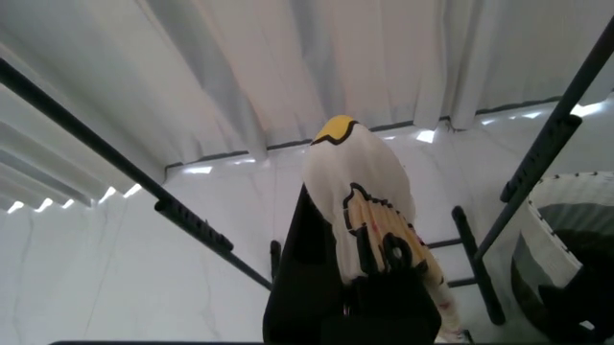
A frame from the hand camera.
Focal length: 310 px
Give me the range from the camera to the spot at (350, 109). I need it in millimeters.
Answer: 1382mm
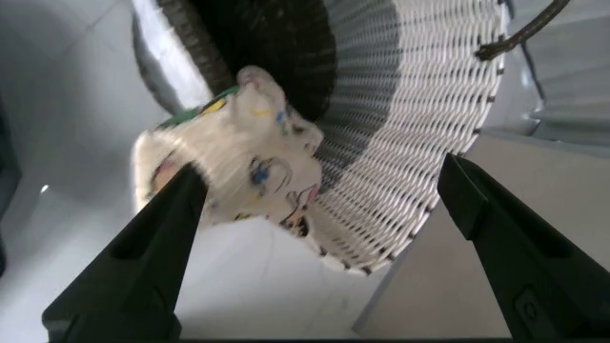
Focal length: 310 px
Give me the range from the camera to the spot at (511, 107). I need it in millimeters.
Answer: 1137mm
